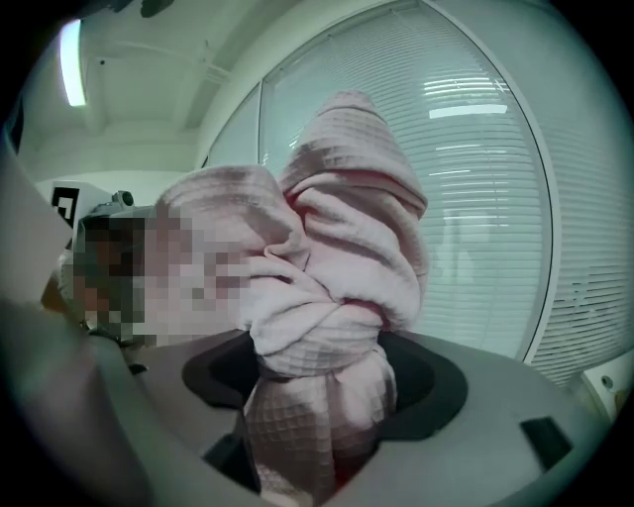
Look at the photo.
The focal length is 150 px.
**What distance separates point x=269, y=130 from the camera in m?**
0.661 meters.

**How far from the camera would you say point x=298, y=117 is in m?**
0.541 meters.

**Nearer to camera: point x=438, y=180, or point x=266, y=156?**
Point x=438, y=180.

